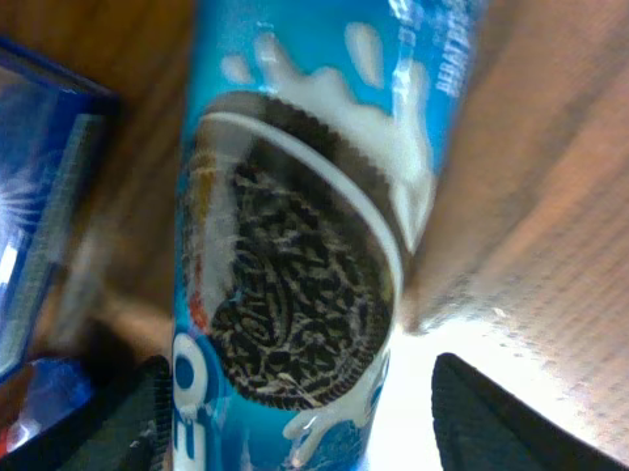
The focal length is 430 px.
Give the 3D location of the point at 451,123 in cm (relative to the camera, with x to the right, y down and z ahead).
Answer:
(3.0, -2.5, 9.4)

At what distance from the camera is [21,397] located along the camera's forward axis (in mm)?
116

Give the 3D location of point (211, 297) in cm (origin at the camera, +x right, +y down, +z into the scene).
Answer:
(-1.8, 1.1, 7.4)

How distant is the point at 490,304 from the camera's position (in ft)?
0.347

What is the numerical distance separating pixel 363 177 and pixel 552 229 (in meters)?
0.056

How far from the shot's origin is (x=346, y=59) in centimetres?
6.5

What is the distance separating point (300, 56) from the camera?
0.212 feet

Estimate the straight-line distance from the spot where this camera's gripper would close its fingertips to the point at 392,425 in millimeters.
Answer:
38

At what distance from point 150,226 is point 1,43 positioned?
5.2cm

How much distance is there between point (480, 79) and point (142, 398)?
94mm

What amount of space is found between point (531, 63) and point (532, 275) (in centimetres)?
4.8

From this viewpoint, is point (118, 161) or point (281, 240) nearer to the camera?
point (281, 240)

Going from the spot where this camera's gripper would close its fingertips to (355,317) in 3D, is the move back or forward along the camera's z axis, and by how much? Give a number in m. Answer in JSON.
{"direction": "back", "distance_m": 0.019}

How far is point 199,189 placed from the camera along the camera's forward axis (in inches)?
2.85

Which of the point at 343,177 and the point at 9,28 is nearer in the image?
the point at 343,177

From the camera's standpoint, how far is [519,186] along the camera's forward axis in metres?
0.098

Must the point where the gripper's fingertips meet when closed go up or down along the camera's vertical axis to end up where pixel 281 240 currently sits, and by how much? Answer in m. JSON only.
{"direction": "up", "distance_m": 0.034}

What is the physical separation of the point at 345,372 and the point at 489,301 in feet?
0.156

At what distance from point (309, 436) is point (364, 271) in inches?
1.29

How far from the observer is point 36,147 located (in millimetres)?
79

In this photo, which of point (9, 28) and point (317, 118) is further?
point (9, 28)

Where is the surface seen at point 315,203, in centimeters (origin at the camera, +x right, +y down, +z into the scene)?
(0.0, -0.5, 6.9)

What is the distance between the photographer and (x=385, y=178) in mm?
72

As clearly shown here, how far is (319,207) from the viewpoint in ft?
0.228

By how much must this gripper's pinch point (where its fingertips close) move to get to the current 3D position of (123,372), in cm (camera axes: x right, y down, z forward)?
(-4.8, 0.3, 1.9)
